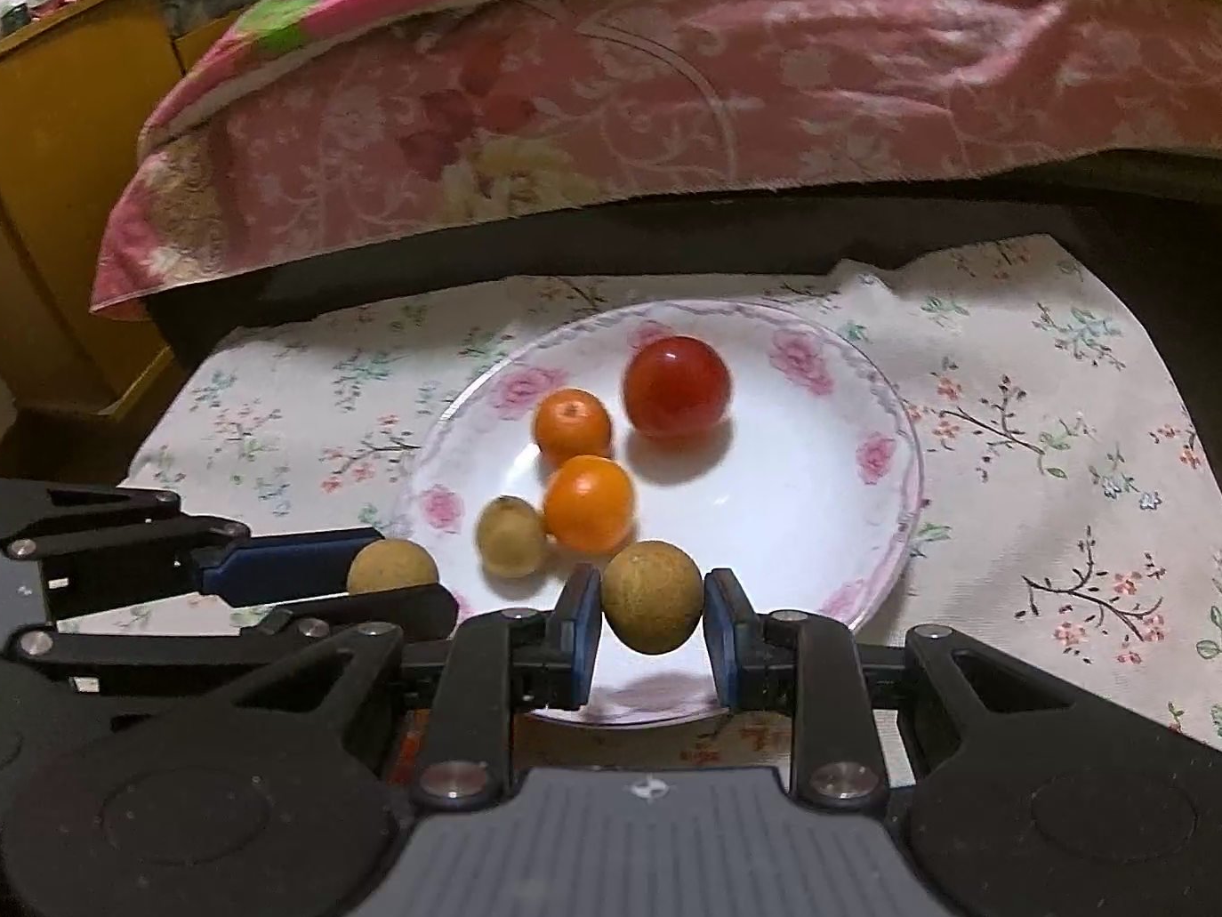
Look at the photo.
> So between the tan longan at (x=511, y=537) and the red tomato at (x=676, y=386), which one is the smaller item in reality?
the tan longan
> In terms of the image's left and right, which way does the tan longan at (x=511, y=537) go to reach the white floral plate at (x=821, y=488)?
right
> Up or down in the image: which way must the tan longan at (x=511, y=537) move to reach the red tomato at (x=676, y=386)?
up
